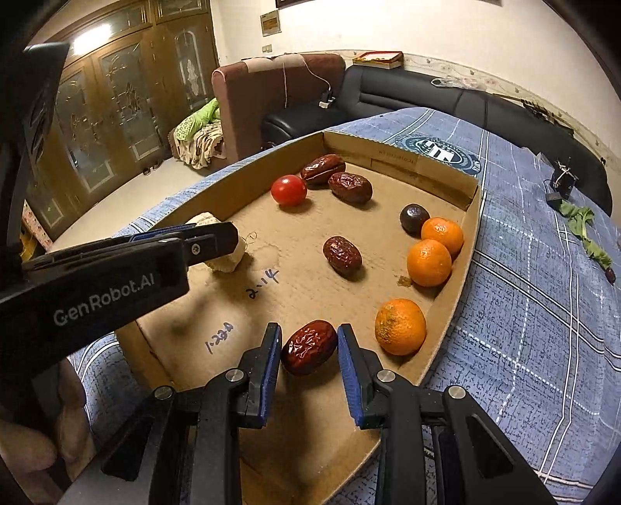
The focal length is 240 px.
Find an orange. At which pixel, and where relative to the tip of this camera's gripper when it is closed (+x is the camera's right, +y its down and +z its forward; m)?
(400, 327), offset (0.046, -0.006, -0.017)

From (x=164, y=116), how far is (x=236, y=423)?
11.498 ft

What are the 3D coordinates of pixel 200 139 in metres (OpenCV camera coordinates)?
(-0.885, -1.068, 1.629)

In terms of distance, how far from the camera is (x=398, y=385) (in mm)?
72

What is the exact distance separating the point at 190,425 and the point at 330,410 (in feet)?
0.245

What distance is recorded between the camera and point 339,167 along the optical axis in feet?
0.758

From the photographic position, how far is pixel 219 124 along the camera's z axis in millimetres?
1667

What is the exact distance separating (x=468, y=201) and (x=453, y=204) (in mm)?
18

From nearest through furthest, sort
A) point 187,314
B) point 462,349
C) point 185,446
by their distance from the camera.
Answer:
point 185,446 < point 462,349 < point 187,314

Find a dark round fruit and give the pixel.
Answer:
(414, 218)

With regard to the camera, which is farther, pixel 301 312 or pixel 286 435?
pixel 301 312

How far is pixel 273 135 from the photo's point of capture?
128.7cm

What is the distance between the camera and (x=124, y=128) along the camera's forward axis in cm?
190.4

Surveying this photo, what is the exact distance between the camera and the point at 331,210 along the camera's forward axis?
21.4cm

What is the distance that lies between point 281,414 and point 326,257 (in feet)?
0.351

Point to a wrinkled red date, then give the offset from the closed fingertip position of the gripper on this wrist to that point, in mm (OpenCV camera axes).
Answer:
(309, 347), offset (0, 2, -18)

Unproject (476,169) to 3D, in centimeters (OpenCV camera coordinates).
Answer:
(26.8, -15.5, 28.3)

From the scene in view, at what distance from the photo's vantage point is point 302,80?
122.0 centimetres

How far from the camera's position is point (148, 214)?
0.236 metres

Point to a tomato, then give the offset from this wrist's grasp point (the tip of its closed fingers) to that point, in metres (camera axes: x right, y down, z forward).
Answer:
[288,190], offset (-0.017, -0.105, 0.074)

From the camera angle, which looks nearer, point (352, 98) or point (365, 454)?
point (365, 454)
